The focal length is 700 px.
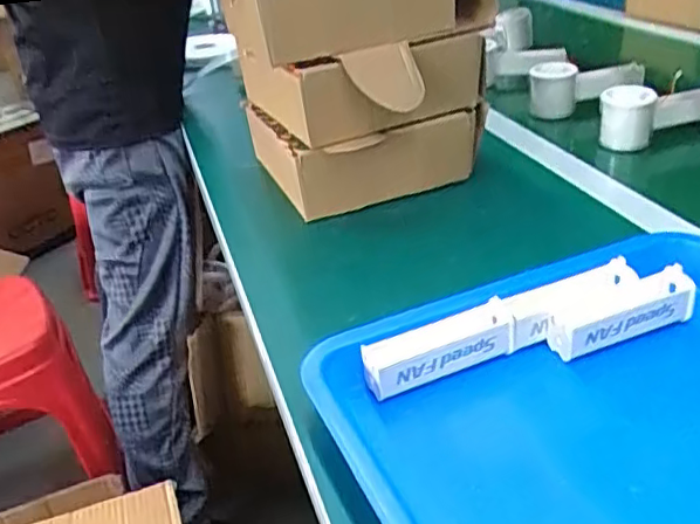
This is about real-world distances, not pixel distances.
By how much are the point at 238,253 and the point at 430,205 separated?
254 mm

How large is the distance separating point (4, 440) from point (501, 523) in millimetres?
1349

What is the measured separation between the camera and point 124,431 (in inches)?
43.70

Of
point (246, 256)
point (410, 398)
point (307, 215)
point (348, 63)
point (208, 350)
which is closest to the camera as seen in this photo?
point (410, 398)

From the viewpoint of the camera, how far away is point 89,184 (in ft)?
3.381

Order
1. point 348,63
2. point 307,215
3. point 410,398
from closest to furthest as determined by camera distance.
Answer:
1. point 410,398
2. point 348,63
3. point 307,215

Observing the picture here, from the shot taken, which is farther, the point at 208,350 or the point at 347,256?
the point at 208,350

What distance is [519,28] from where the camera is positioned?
1.219 meters

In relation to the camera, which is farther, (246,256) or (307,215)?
(246,256)

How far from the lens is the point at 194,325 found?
1.112 metres

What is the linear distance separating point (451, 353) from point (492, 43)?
0.823 metres

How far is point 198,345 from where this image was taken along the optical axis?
112.2 centimetres

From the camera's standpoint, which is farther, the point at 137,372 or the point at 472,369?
the point at 137,372

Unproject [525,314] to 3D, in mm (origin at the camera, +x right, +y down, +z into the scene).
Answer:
(119, 35, 473)

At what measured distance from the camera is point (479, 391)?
18.67 inches

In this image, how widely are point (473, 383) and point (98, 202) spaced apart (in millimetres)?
750

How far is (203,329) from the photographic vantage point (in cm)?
110.5

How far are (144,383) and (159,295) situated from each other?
0.472 feet

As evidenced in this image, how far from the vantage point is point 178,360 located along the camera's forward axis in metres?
1.083

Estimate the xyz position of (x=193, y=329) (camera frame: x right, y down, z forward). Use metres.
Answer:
(-0.248, 0.107, 1.109)

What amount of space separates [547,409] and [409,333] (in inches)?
4.36

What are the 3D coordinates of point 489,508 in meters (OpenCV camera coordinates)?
(0.095, 0.167, 0.472)

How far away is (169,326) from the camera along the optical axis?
3.529ft
